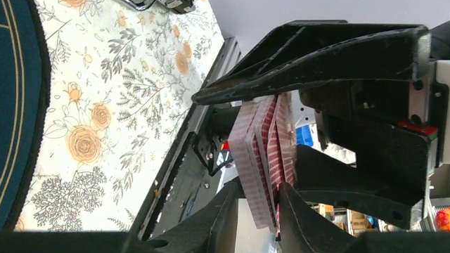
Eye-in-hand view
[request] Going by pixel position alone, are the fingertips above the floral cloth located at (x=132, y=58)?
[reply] no
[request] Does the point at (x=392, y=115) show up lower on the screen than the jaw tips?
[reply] no
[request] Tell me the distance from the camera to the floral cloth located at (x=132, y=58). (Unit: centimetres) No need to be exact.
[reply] 40
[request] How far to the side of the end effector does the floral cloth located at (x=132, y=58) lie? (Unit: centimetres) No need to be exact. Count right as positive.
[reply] -17
